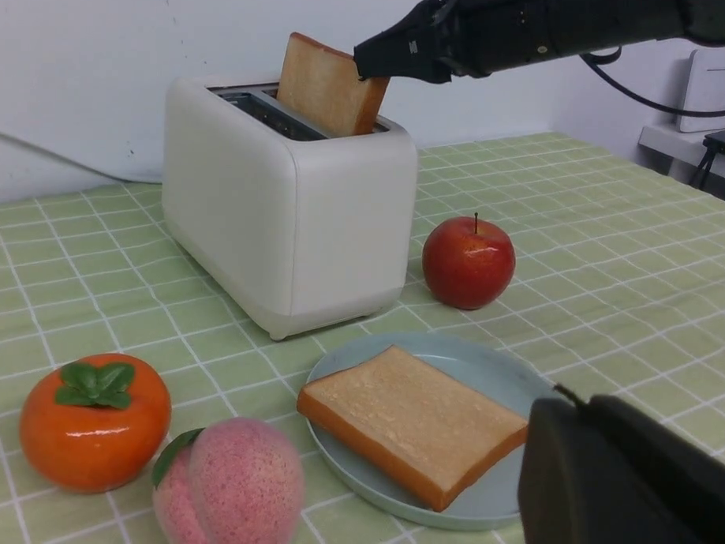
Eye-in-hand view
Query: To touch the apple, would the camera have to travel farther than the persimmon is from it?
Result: yes
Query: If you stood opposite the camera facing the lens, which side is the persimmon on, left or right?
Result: right
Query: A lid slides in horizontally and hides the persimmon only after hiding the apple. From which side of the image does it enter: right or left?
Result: right
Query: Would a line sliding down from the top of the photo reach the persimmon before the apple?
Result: no
